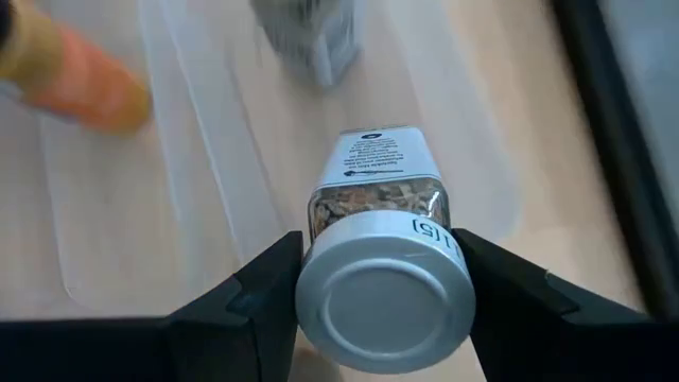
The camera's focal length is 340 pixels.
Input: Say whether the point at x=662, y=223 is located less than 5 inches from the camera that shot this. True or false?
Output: False
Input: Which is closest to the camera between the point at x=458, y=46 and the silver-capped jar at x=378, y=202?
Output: The silver-capped jar at x=378, y=202 is nearer.
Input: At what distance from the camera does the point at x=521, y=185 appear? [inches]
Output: Looks like 8.9 inches.
